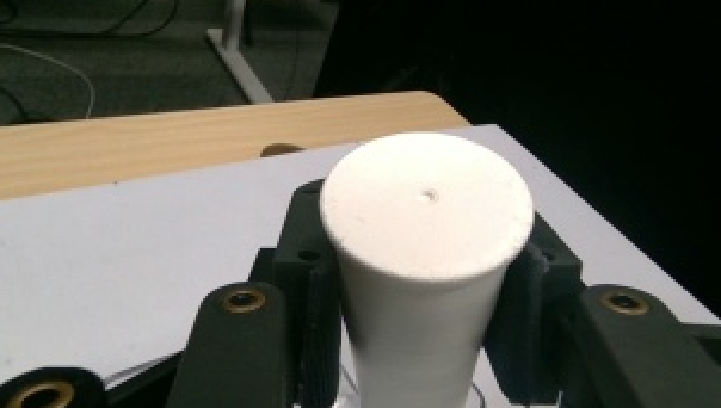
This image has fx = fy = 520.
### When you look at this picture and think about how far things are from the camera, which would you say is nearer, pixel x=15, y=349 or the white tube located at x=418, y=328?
the white tube located at x=418, y=328

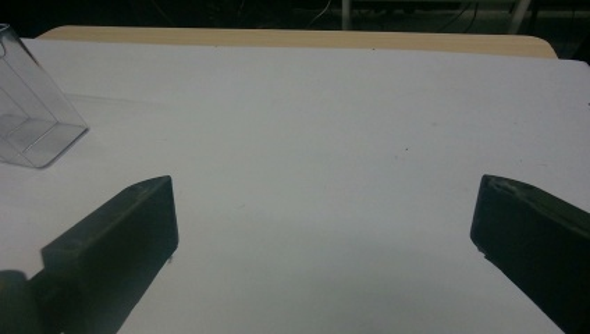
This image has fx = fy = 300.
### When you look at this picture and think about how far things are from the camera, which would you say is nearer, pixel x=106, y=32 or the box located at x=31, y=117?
the box located at x=31, y=117

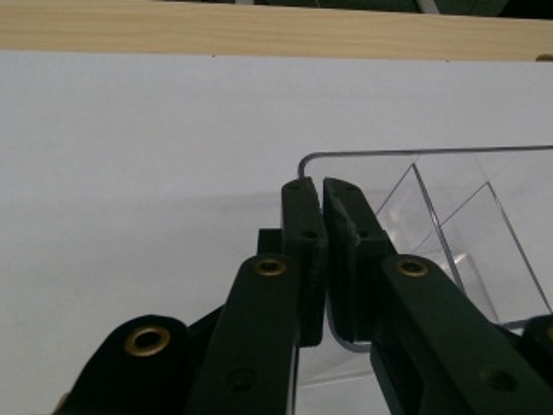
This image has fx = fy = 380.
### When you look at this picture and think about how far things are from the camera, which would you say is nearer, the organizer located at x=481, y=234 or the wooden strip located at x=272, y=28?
the organizer

